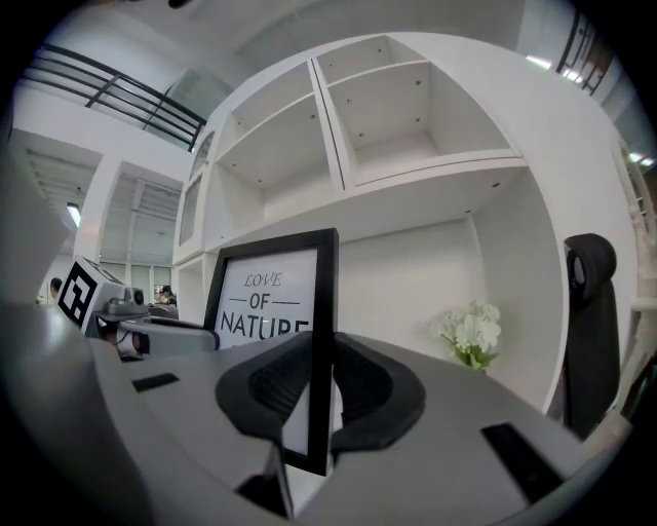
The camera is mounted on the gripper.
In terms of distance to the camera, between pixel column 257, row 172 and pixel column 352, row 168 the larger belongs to pixel column 257, row 172.
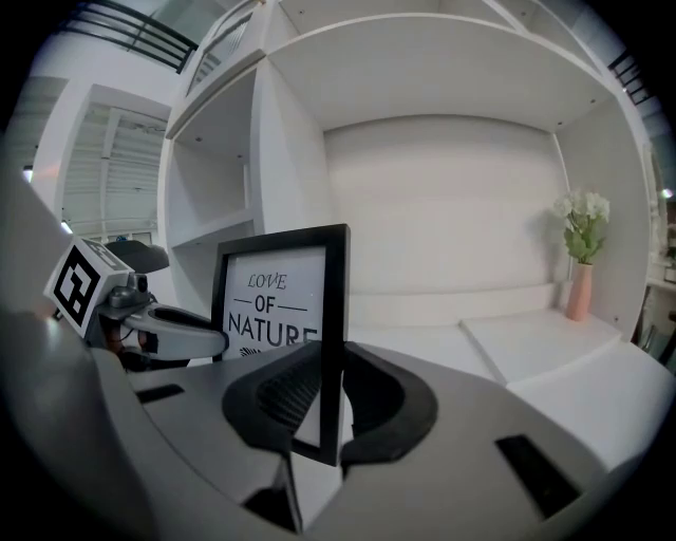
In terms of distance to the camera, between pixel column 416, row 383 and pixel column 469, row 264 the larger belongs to pixel column 469, row 264.
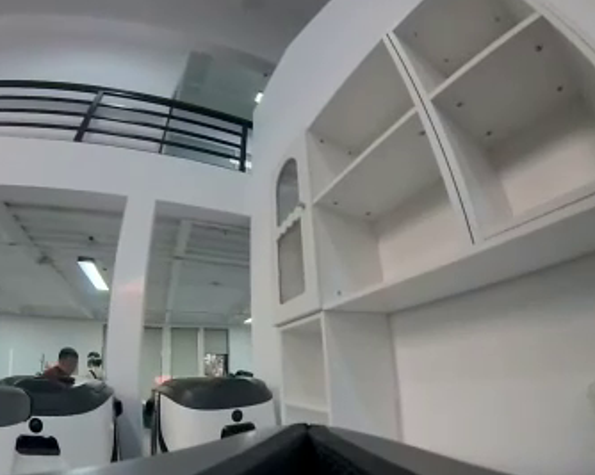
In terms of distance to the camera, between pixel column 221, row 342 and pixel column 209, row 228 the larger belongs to pixel column 221, row 342.
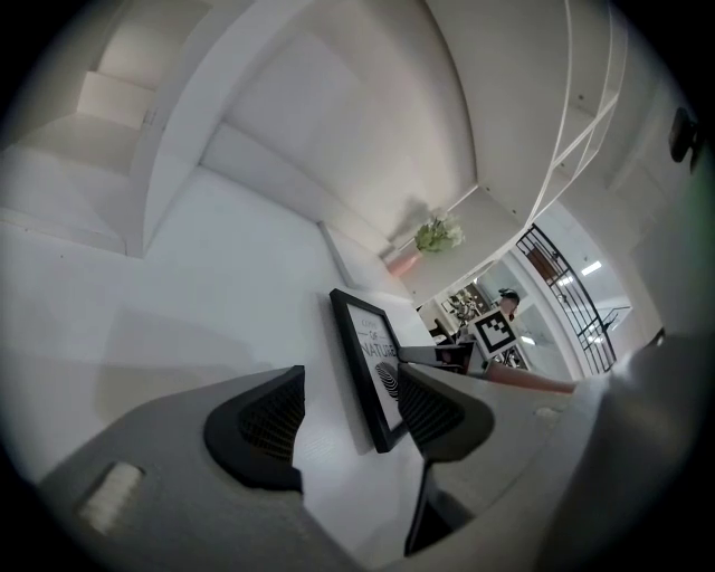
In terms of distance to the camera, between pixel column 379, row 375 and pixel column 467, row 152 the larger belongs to pixel column 467, row 152.
